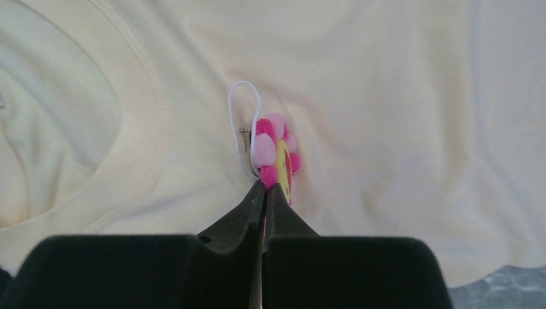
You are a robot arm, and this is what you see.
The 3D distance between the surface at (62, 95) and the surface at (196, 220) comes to 4.4 inches.
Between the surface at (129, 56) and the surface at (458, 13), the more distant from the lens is the surface at (458, 13).
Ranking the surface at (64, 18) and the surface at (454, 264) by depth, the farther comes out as the surface at (454, 264).
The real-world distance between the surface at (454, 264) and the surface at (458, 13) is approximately 8.4 inches.
